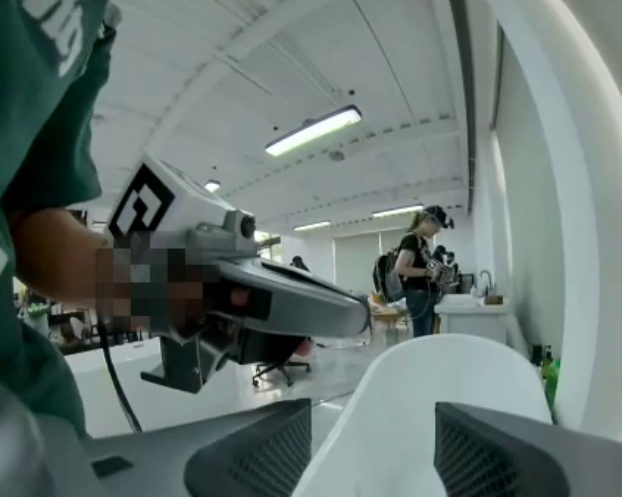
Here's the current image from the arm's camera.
> How far off is the surface at column 469, row 127 from whoever took this picture? (Unit: feet) Number only.
7.1
> Is the distance from the camera to the surface at column 377, row 121 smaller than the distance from the camera to the tub at pixel column 450, row 362?
No.
> What depth does the camera see the surface at column 487, row 360 at? (Unit: feet) Number only.
2.3
> How far from the camera would you say the surface at column 460, row 369 is? (Unit: feet) Number only.
2.5
> Estimate the camera's range to the surface at column 319, row 205. (Unit: feet) Number only.
15.7
> Estimate depth: the surface at column 355, row 158. (Unit: feet) Number only.
9.8
